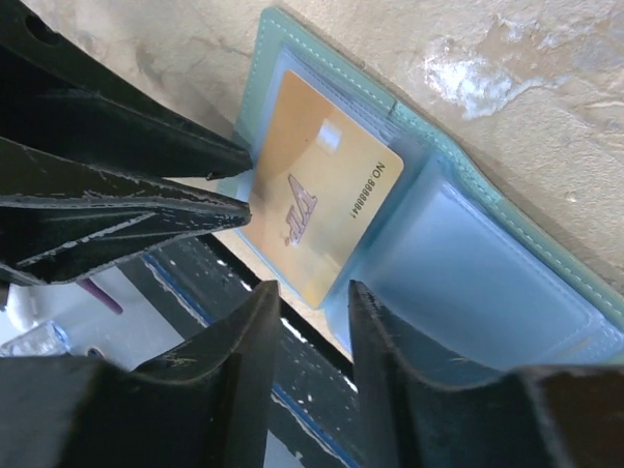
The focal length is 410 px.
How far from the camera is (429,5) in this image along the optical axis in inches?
4.33

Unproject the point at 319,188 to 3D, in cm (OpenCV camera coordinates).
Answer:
(0.3, -1.6, 15.0)

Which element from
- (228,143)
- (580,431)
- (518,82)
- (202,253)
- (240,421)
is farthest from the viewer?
(202,253)

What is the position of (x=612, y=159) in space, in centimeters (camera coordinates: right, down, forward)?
(7.4, -1.8, 9.9)

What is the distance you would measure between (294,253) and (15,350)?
1.971 ft

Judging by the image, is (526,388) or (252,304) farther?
(252,304)

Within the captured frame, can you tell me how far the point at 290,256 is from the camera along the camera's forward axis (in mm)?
179

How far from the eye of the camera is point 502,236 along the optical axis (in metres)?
0.12

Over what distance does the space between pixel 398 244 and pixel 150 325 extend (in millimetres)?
276

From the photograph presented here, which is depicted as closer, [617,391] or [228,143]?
[617,391]

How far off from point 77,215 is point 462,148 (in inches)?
4.78

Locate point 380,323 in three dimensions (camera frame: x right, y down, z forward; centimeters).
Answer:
(1.7, 2.2, 10.1)

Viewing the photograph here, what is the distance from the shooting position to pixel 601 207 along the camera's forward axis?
0.343 ft

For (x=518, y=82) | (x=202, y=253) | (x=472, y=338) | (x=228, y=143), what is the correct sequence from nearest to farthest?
(x=518, y=82) < (x=472, y=338) < (x=228, y=143) < (x=202, y=253)

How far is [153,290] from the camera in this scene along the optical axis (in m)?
0.31

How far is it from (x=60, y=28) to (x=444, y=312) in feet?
0.86

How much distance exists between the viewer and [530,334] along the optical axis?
12.3 cm

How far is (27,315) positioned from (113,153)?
0.62 m

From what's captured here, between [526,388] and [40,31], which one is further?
[40,31]

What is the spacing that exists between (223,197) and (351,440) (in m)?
0.16

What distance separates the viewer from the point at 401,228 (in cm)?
13.7

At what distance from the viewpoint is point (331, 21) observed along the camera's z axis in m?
0.13

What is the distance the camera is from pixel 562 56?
96 mm
